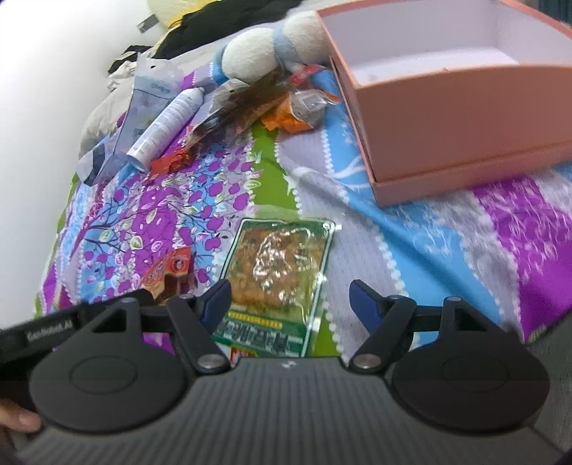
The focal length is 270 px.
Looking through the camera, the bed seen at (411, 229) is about 18.7 cm away.
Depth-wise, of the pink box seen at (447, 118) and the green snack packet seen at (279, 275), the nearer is the pink box.
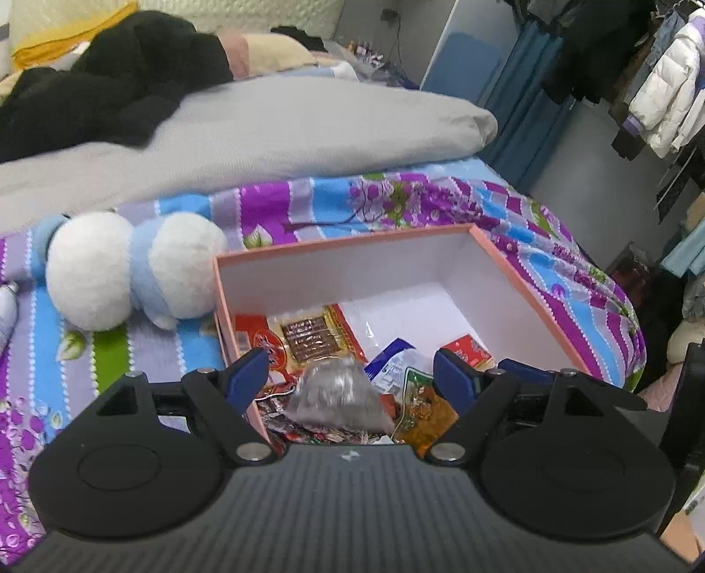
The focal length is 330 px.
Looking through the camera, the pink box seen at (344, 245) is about 34.0 cm away.
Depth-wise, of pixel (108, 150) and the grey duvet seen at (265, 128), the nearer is pixel (108, 150).
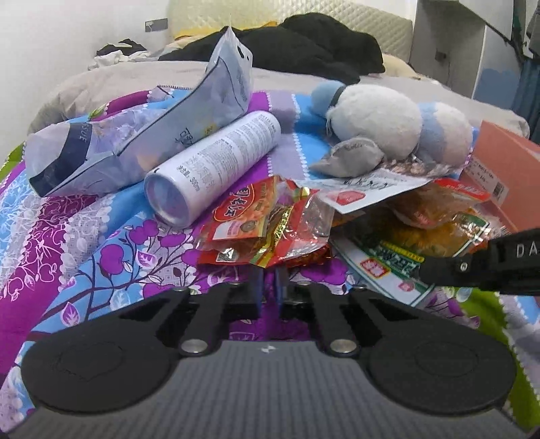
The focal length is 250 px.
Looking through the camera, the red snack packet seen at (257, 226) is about 17.9 cm away.
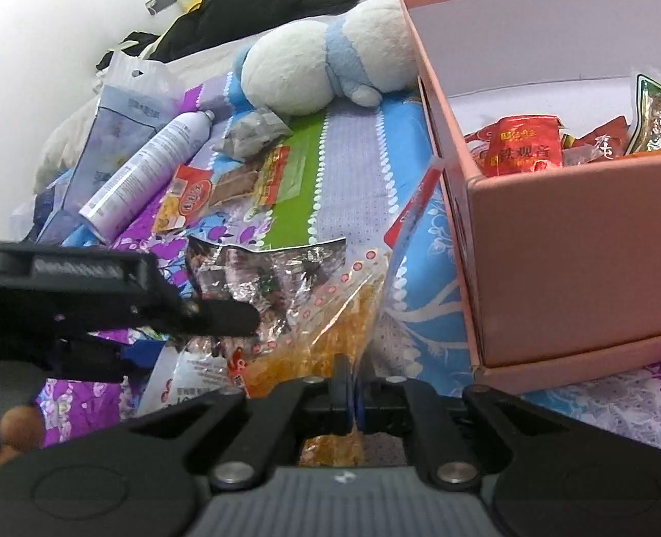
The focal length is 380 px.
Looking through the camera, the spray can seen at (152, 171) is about 41.8 cm away.
